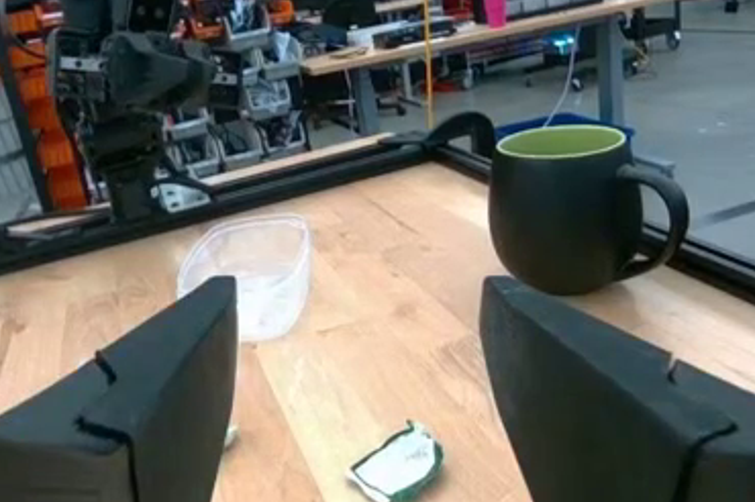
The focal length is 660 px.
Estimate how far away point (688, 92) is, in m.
3.80
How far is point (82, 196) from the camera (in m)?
2.64
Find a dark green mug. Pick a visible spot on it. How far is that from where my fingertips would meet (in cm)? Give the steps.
Where the fingertips would meet: pixel (357, 302), depth ≈ 10.9 cm
Dark green mug: pixel (568, 178), depth ≈ 42.4 cm
Ahead = object depth - fingertip depth = 42.4 - 10.9 = 31.5 cm
Right of the fingertips ≈ 16.7 cm
Down from the fingertips ≈ -2.6 cm
Straight-line distance = √(ahead² + right² + down²) = √(31.5² + 16.7² + (-2.6)²) = 35.7 cm
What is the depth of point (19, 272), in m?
0.71
